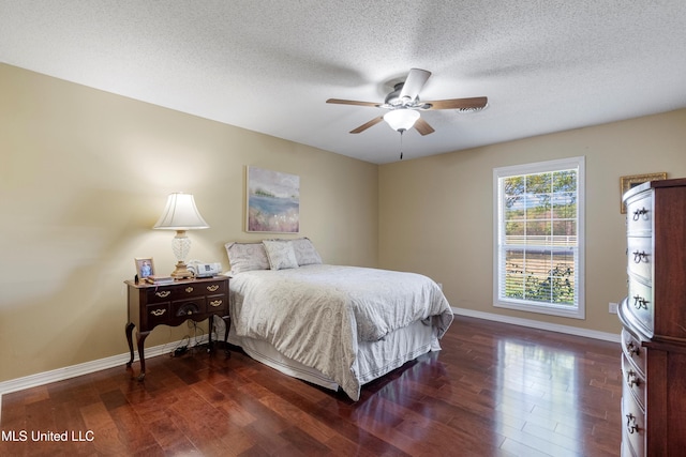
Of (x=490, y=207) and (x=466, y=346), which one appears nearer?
(x=466, y=346)

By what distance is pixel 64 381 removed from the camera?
98.2 inches

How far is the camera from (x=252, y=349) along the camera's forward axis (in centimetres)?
301

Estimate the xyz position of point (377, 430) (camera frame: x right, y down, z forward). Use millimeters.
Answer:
(203, 1178, 1852)

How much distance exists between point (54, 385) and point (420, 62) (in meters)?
3.66

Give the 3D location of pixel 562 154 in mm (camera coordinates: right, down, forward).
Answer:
(2626, -886, 3812)

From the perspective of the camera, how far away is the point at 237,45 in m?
2.13

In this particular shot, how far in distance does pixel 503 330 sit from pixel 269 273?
113 inches

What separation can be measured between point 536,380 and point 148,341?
11.2 ft

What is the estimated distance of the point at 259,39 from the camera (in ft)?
6.77

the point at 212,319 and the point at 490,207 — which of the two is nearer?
the point at 212,319

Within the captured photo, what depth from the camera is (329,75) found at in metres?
2.51

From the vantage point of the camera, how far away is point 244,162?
377 centimetres

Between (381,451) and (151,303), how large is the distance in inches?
78.6

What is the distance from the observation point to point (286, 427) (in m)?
1.88

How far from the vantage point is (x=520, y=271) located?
13.7ft

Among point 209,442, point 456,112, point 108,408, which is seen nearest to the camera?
point 209,442

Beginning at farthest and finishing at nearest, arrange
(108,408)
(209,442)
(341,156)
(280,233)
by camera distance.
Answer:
(341,156), (280,233), (108,408), (209,442)

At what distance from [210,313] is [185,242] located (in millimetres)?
722

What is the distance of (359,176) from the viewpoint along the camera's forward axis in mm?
5324

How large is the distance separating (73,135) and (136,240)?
0.99m

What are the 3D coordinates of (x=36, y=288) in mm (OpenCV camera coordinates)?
(-2355, 462, 2449)

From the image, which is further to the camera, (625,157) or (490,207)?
(490,207)
